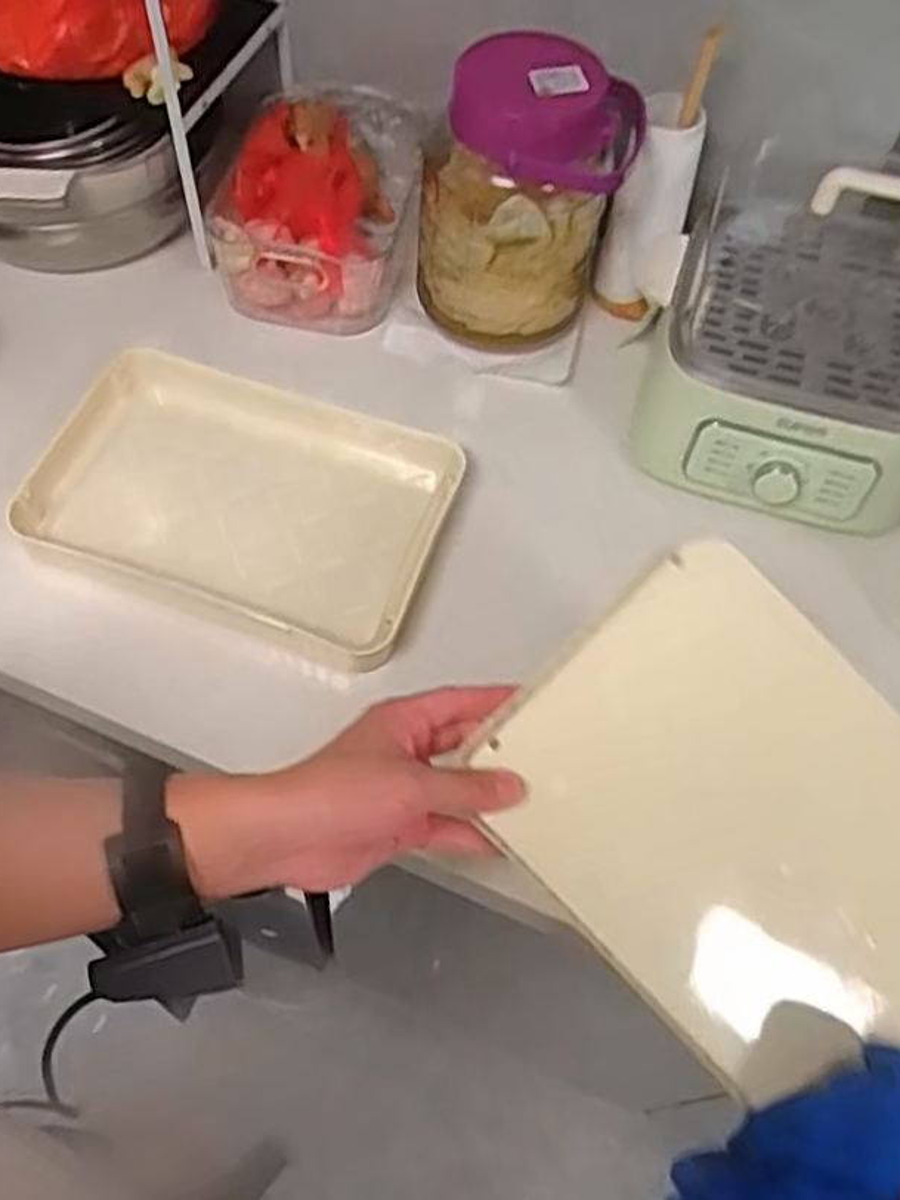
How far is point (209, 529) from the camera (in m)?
0.78
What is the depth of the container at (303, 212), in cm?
93.8
